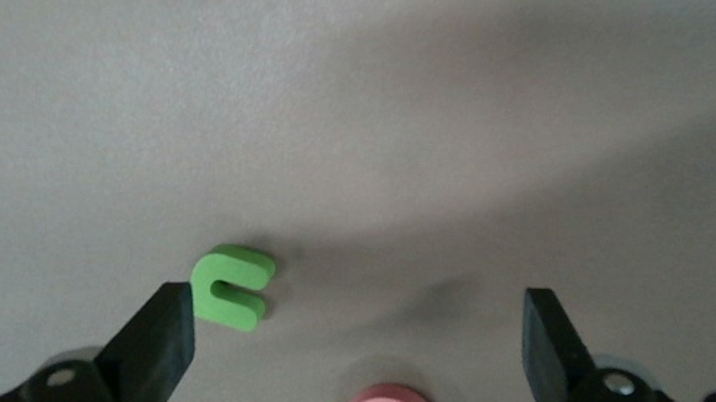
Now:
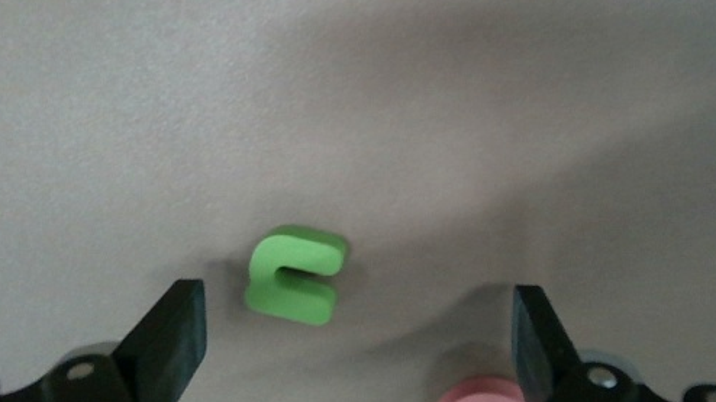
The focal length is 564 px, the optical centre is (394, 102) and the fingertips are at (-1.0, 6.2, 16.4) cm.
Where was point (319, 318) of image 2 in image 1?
[247, 325]
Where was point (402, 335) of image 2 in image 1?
[327, 340]
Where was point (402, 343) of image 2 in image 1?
[324, 348]
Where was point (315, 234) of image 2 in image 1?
[248, 253]
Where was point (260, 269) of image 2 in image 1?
[199, 281]
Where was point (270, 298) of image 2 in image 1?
[207, 306]
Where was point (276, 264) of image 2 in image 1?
[212, 278]
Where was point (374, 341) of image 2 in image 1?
[297, 346]
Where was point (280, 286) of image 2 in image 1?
[216, 296]
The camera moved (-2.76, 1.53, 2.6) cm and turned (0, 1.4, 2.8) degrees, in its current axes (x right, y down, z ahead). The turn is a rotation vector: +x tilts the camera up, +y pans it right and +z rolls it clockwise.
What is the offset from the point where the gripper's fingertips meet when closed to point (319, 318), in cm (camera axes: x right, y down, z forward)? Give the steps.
Same point in image 1: (247, 325)
Lens distortion: small
With the camera's turn undone = (247, 325) rotated by (0, -1.4, -2.8) degrees = (243, 334)
Parallax in x = 243 − 319 = -76 px
Pixels from centre = 243 − 394 = -151 px
Depth = (focal length × move right − pixels from centre × move ahead) / parallax = (564 × (-2.76) − (-151) × 2.6) / (-76) = (-1556.64 − (-392.6)) / (-76) = -1164.04 / (-76) = 15.3 cm
Right of the camera = (x − centre x) × depth / focal length = (319 − 394) × 15.3 / 564 = -2.0 cm
Down from the camera = (y − centre y) × depth / focal length = (318 − 102) × 15.3 / 564 = 5.9 cm
Offset = (right, down, depth) − fingertips = (-2.0, 5.9, 15.3) − (-1.0, 6.2, 16.4) = (-1.0, -0.3, -1.1) cm
Between the fingers? yes
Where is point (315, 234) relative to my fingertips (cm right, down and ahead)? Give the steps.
Same point in image 1: (248, 253)
Lens distortion: small
With the camera's turn undone = (248, 253) rotated by (0, -1.4, -2.8) degrees = (241, 261)
Parallax in x = 241 − 315 = -74 px
Pixels from centre = 241 − 394 = -153 px
Depth = (focal length × move right − pixels from centre × move ahead) / parallax = (564 × (-2.76) − (-153) × 2.6) / (-74) = (-1556.64 − (-397.8)) / (-74) = -1158.84 / (-74) = 15.7 cm
Right of the camera = (x − centre x) × depth / focal length = (315 − 394) × 15.7 / 564 = -2.2 cm
Down from the camera = (y − centre y) × depth / focal length = (234 − 102) × 15.7 / 564 = 3.7 cm
Offset = (right, down, depth) − fingertips = (-2.2, 3.7, 15.7) − (-1.0, 6.2, 16.4) = (-1.2, -2.5, -0.7) cm
Between the fingers? no
